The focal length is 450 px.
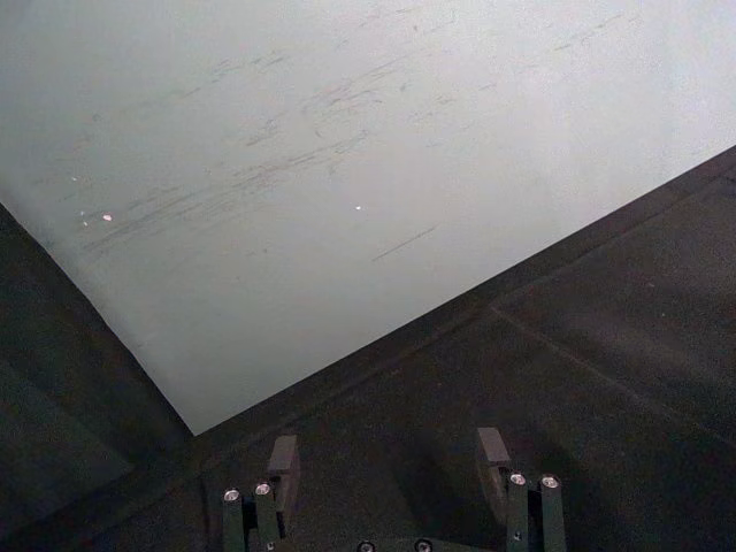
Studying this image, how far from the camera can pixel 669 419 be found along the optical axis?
27.8 cm

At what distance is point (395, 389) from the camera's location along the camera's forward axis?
370mm

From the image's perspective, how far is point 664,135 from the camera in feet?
2.903

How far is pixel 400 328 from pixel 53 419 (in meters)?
0.454

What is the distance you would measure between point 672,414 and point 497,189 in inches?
22.10

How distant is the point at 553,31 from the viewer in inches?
29.01

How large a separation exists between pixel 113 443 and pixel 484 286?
21.00 inches

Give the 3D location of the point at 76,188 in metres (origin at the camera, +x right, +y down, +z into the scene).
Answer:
(-0.382, -0.106, 0.584)

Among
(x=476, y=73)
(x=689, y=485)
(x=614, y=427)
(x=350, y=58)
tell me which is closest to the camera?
(x=689, y=485)

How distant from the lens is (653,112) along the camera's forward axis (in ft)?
2.812

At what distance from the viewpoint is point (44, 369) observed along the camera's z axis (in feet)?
1.811

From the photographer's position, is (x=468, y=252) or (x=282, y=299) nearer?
(x=282, y=299)

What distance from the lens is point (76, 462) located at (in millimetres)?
565

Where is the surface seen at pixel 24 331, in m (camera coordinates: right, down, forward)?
(-0.414, 0.075, 0.537)

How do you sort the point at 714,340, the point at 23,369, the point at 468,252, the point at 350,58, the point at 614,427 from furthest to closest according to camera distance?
the point at 468,252 > the point at 350,58 > the point at 23,369 > the point at 714,340 > the point at 614,427

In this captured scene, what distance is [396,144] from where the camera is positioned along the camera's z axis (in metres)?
0.705

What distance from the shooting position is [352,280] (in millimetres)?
750

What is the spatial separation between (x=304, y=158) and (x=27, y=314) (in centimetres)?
40.4

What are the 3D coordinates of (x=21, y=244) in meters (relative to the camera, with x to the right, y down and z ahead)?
(-0.422, -0.030, 0.543)

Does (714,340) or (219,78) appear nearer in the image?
(714,340)

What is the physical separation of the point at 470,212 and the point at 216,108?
0.437 metres

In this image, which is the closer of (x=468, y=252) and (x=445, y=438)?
(x=445, y=438)

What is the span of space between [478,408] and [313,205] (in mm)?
449
